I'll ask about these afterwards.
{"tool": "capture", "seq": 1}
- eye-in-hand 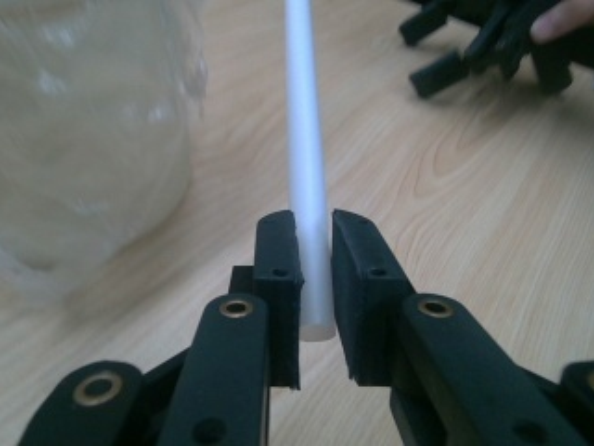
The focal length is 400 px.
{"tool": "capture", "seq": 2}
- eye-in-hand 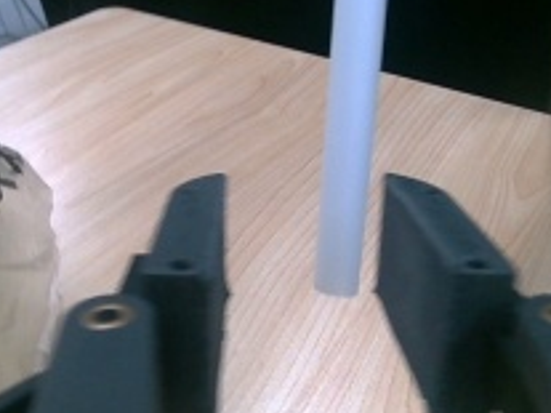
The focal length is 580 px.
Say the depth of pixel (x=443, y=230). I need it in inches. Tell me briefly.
I'd say 3.4 inches.

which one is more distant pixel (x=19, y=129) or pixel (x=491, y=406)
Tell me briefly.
Probably pixel (x=19, y=129).

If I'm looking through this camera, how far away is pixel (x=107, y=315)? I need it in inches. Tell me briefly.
Roughly 2.8 inches from the viewpoint.

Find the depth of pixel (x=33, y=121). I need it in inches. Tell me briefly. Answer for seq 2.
16.6 inches.

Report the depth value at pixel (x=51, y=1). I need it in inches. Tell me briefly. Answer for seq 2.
I'd estimate 50.8 inches.

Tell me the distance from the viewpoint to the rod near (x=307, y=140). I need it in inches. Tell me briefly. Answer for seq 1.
Approximately 5.3 inches.

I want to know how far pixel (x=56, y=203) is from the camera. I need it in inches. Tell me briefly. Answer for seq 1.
I'd say 6.0 inches.

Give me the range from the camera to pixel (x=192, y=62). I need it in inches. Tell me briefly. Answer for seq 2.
Approximately 20.0 inches.

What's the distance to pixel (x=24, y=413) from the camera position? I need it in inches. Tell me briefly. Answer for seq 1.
It's 5.8 inches away.

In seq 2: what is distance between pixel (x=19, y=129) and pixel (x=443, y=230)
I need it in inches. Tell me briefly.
approx 15.5 inches

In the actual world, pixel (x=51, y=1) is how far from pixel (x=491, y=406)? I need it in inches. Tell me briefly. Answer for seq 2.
Just about 55.8 inches.

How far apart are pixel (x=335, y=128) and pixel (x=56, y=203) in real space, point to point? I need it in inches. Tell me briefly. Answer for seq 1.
7.9 inches or so.

